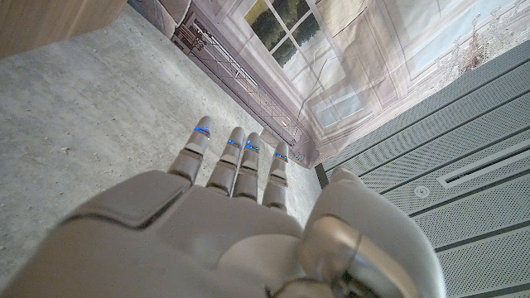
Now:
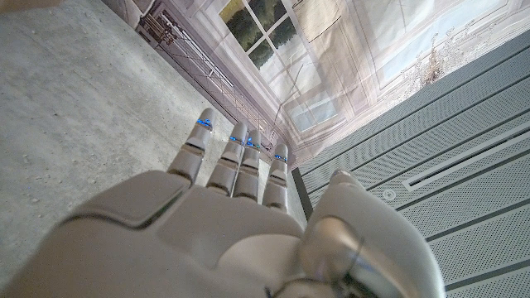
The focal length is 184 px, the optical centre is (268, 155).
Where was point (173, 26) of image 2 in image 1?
[203, 33]
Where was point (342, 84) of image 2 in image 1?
[368, 76]
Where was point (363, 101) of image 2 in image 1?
[391, 93]
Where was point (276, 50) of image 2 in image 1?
[299, 48]
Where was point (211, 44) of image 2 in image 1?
[237, 46]
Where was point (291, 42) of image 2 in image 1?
[314, 38]
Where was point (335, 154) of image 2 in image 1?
[363, 148]
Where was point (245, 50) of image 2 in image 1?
[269, 50]
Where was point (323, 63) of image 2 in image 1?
[348, 57]
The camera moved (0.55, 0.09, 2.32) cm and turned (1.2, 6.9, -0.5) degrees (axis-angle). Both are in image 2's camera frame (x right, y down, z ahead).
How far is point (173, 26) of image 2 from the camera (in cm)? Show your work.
Same point in image 1: (203, 33)
Lens distortion: small, but non-square pixels can throw off triangulation
Depth by eye ≈ 51.6 cm
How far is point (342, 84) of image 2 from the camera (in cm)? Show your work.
Same point in image 1: (368, 76)
Lens distortion: small, but non-square pixels can throw off triangulation
Depth by eye ≈ 66.1 cm
